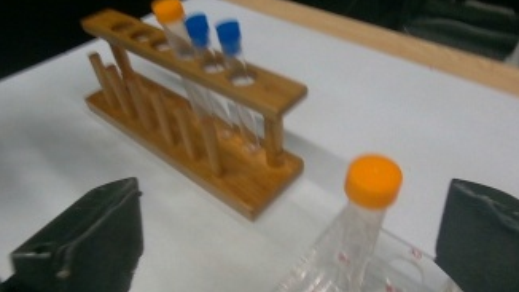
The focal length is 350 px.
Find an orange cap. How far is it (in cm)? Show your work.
Position in the image: (373, 184)
Edge pixels: (347, 174), (399, 187)
Apparent size = √((399 - 347)² + (187 - 174)²) = 54 px
Actual size ≈ 2.0 cm
Distance from the camera = focal length × actual size / apparent size = 350 × 2.0 / 54 = 13.0 cm
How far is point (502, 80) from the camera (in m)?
0.40
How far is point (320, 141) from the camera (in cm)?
32.5
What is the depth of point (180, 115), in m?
0.26
